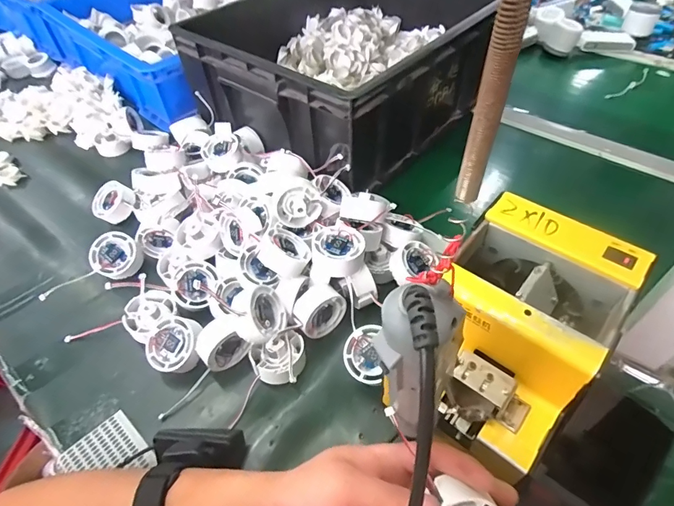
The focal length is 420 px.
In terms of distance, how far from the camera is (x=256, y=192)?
52.3 cm

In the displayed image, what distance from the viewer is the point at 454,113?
0.702 metres

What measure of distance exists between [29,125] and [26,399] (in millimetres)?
557

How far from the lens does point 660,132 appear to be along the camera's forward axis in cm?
93.4

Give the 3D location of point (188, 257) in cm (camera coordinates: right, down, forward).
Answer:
(-17.4, 0.5, 49.2)

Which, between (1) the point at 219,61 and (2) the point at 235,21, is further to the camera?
(2) the point at 235,21

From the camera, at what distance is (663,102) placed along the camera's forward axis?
897 millimetres

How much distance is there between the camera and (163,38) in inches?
30.57

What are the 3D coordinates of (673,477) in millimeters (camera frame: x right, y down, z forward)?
(282, 188, 350)

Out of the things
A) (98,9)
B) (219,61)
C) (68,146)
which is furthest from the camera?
(98,9)

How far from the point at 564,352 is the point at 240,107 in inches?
21.69

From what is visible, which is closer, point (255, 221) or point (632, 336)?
point (632, 336)

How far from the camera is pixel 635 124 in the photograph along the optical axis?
961 mm

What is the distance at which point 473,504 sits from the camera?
25.5 centimetres

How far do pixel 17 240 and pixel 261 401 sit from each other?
0.463 meters

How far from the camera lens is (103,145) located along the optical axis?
2.285 feet

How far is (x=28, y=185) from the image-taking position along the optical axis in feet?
2.209

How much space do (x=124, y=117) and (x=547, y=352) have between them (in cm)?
68.4

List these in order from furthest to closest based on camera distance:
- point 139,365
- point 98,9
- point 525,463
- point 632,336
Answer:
1. point 98,9
2. point 139,365
3. point 632,336
4. point 525,463

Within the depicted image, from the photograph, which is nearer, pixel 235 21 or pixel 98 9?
pixel 235 21

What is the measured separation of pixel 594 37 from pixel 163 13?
891 mm

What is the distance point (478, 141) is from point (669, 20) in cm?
116.3

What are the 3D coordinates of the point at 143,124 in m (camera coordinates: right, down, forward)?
(-0.334, -0.221, 0.719)
